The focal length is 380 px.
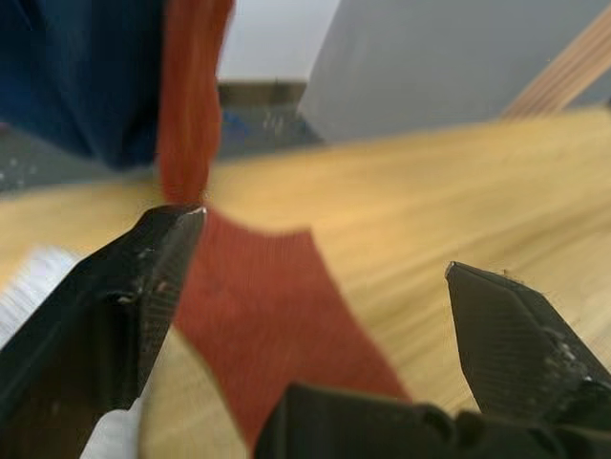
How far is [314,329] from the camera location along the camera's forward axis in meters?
0.188

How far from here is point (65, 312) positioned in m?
0.058

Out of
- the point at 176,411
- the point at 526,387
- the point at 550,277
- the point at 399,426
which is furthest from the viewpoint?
the point at 550,277

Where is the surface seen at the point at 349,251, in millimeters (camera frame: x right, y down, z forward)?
(26, 14, 221)

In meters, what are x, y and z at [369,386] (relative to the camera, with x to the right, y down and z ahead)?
(0.031, 0.075, 0.177)

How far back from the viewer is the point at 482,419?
0.053 metres

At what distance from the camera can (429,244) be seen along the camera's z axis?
23.0 centimetres

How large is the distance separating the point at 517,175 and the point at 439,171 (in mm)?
64

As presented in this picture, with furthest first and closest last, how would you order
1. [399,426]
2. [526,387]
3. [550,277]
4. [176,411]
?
[550,277]
[176,411]
[526,387]
[399,426]

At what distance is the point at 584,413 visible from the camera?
61mm

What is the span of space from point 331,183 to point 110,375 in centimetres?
19.9

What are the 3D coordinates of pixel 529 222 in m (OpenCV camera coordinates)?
(0.151, -0.004, 0.250)

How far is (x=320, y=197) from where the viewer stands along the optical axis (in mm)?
242

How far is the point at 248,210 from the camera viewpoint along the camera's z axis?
0.230m

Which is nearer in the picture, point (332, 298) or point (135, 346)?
point (135, 346)

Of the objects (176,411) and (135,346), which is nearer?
(135,346)

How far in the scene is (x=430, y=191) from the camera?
0.255 m

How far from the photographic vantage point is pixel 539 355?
0.224ft

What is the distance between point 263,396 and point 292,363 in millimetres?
19

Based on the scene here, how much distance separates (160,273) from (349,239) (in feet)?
0.538

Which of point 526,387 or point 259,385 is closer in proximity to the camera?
point 526,387
